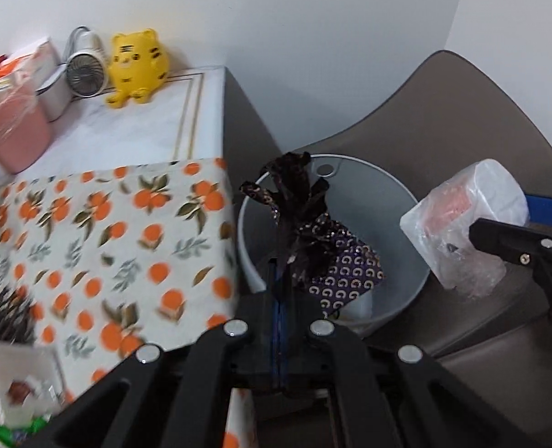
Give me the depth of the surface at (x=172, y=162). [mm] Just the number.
329
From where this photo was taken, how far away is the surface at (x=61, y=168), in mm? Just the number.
323
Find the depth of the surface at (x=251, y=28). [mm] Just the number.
437
